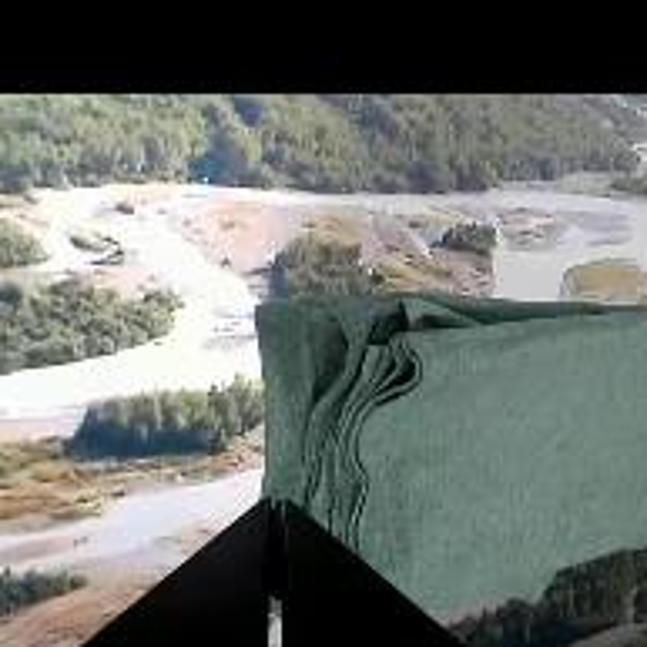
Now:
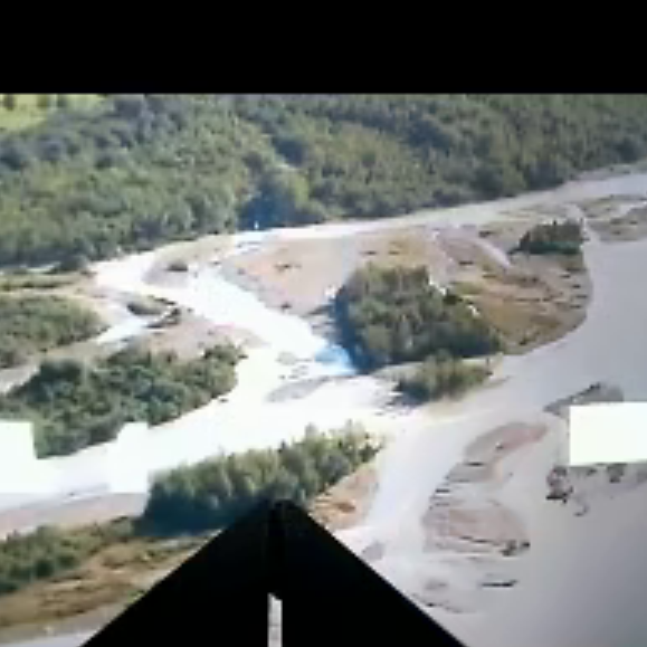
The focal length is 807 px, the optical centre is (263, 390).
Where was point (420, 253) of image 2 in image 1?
[354, 232]
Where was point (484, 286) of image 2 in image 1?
[405, 272]
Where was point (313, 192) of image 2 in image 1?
[264, 156]
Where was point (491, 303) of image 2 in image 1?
[409, 288]
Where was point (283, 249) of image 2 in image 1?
[229, 208]
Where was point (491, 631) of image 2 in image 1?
hidden
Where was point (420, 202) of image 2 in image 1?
[361, 184]
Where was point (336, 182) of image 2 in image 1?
[287, 150]
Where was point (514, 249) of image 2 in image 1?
[436, 243]
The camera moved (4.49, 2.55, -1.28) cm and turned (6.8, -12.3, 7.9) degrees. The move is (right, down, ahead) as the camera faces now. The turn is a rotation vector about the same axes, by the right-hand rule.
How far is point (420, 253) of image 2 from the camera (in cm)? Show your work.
Match in image 1: (354, 232)
Lens distortion: small
Corrected for the turn = (354, 232) rotated by (-6.8, 12.3, -7.9) degrees = (516, 301)
Disparity in x = 516 - 420 = 96 px
Pixels from centre = 516 - 263 = 253 px
Depth = (focal length * move right - pixels from centre * move ahead) / disparity = (807 * 4.49 - 253 * (-1.28)) / 96 = (3623.43 - (-323.84)) / 96 = 3947.27 / 96 = 41.1 cm
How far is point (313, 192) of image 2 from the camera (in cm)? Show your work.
Match in image 1: (264, 156)
Lens distortion: small
Corrected for the turn = (264, 156) rotated by (-6.8, 12.3, -7.9) degrees = (411, 244)
Disparity in x = 411 - 313 = 98 px
Pixels from centre = 411 - 263 = 148 px
Depth = (focal length * move right - pixels from centre * move ahead) / disparity = (807 * 4.49 - 148 * (-1.28)) / 98 = (3623.43 - (-189.44)) / 98 = 3812.87 / 98 = 38.9 cm
